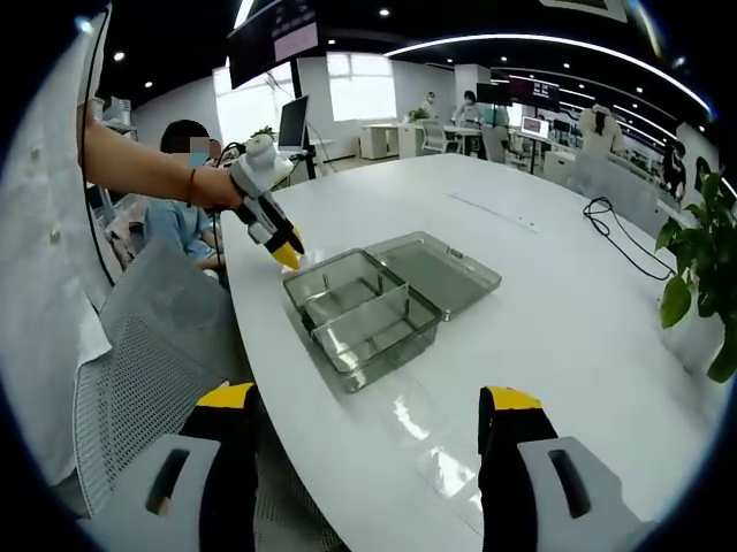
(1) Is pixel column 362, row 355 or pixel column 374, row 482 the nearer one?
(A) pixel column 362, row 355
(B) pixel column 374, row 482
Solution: (B) pixel column 374, row 482
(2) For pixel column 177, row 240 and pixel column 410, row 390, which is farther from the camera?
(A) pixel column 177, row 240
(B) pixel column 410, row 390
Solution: (A) pixel column 177, row 240
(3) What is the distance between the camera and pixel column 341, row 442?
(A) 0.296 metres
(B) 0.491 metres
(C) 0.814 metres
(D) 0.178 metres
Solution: (D) 0.178 metres
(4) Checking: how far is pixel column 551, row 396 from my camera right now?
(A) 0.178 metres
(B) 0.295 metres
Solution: (A) 0.178 metres
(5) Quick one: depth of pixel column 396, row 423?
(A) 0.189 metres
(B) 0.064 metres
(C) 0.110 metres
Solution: (A) 0.189 metres
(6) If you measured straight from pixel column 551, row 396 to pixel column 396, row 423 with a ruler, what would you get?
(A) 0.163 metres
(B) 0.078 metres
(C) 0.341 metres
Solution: (A) 0.163 metres
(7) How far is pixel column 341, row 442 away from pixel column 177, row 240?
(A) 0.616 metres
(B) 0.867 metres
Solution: (B) 0.867 metres
